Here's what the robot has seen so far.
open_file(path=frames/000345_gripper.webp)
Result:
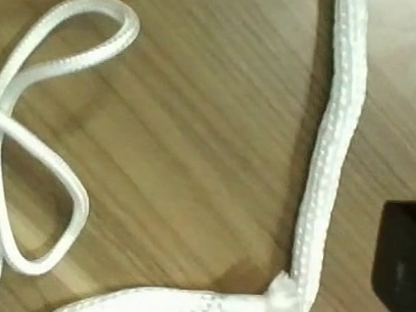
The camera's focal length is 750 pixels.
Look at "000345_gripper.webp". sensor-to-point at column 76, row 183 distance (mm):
314
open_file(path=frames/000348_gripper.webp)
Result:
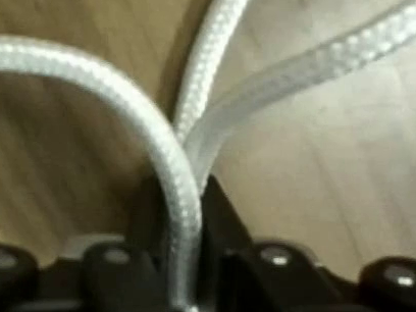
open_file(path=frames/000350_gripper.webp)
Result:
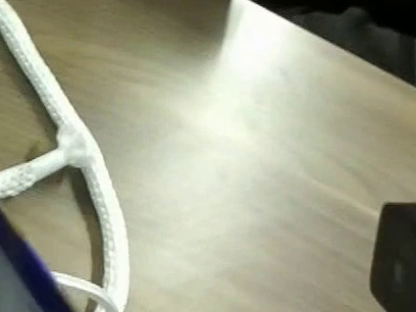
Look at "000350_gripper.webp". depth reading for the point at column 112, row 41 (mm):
478
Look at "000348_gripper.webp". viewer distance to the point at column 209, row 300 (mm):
157
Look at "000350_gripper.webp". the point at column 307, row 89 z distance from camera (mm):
545
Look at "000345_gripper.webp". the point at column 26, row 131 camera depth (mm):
292
